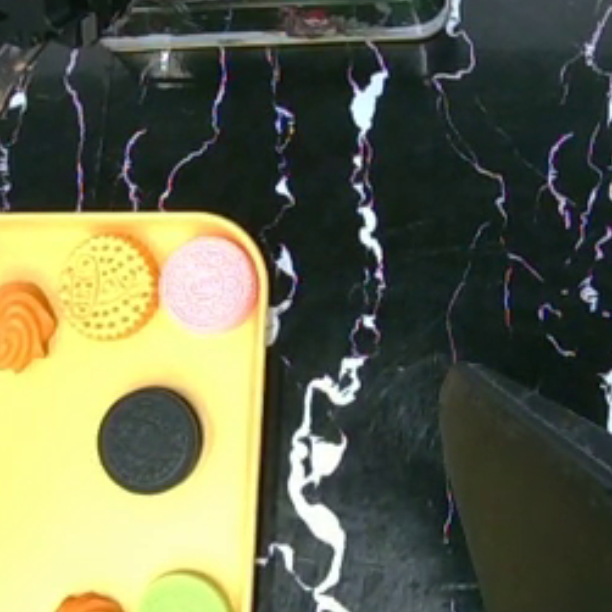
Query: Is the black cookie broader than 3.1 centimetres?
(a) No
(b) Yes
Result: b
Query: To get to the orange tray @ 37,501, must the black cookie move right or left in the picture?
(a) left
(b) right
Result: a
